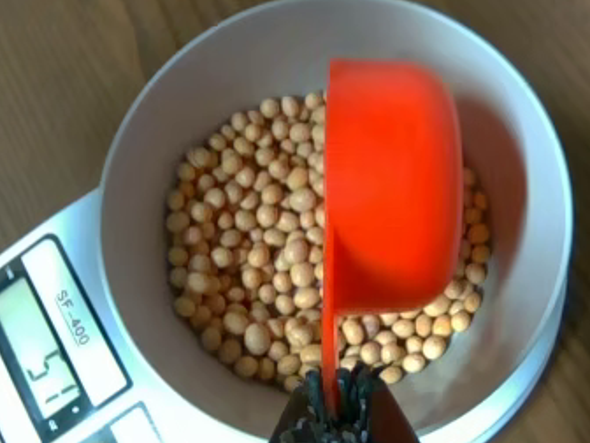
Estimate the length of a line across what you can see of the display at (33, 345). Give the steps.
Actual size ~ 5.0 cm
Opposite edges: (5, 289), (63, 406)
Size in the image = sqrt((63 - 5)**2 + (406 - 289)**2) = 131 px
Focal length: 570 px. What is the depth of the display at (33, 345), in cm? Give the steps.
Depth = focal length * actual size / size in the image = 570 * 5.0 / 131 = 21.8 cm
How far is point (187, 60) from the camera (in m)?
0.158
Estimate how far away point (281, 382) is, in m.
0.165
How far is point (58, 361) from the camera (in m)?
0.208
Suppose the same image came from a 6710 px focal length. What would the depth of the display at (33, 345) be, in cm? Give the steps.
Depth = focal length * actual size / size in the image = 6710 * 5.0 / 131 = 256.1 cm
